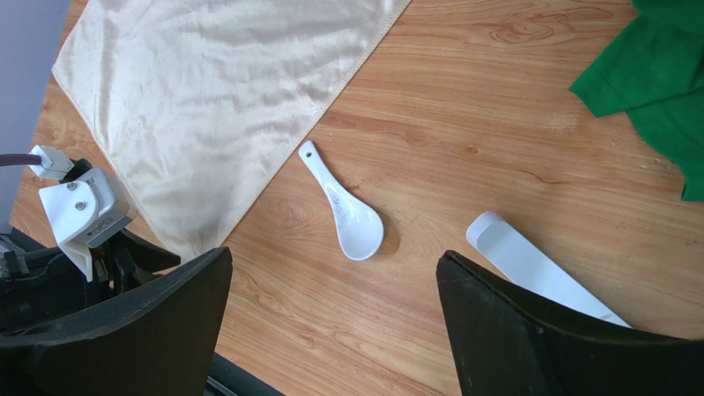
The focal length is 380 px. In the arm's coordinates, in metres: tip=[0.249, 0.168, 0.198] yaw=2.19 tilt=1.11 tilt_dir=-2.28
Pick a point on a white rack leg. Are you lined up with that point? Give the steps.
White rack leg: pixel (529, 268)
Going straight down, the gripper lands at: (435, 267)
Offset right in the image ≈ 0.068 m
Offset up in the image ≈ -0.002 m
Image right, in the arm's axes = (cos(yaw), sin(yaw)) = (cos(2.19), sin(2.19)) = (-0.580, 0.814)
Image up, in the arm's axes = (-sin(yaw), cos(yaw)) = (-0.814, -0.580)
Move = offset right * image right + offset up * image up = 0.068 * (-0.580, 0.814) + (-0.002) * (-0.814, -0.580) = (-0.038, 0.057) m
Goal = tip + move = (0.249, 0.168) + (-0.038, 0.057) = (0.211, 0.225) m
Distance to move = sqrt((-0.038)^2 + 0.057^2) = 0.069 m
Lined up (within 0.02 m)? 0.069 >= 0.02, so no
